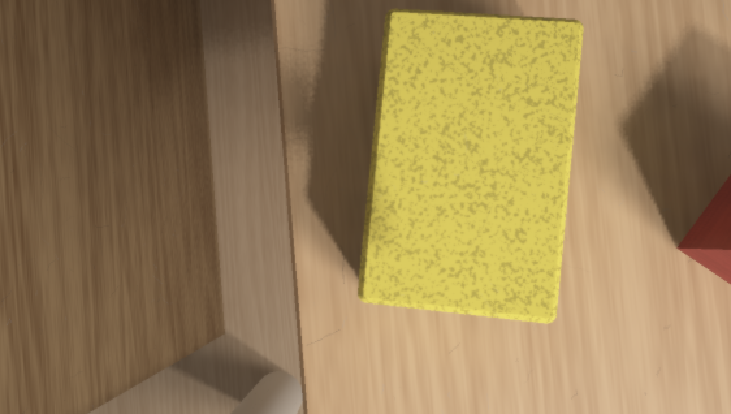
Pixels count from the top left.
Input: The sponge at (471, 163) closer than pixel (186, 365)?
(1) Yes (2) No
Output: (1) Yes
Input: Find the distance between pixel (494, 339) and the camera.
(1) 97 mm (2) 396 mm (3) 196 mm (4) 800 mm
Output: (3) 196 mm
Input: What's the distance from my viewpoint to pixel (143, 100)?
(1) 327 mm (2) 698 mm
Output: (2) 698 mm
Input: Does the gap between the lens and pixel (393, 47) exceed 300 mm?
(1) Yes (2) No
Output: (2) No
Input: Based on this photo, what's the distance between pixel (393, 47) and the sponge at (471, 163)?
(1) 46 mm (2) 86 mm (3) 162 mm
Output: (1) 46 mm
